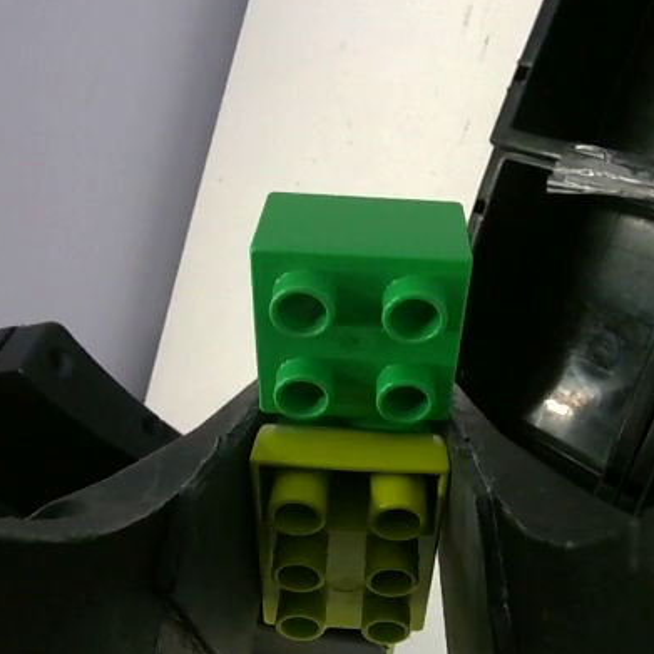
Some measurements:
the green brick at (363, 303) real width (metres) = 0.03
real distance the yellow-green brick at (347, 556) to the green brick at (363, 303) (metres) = 0.05
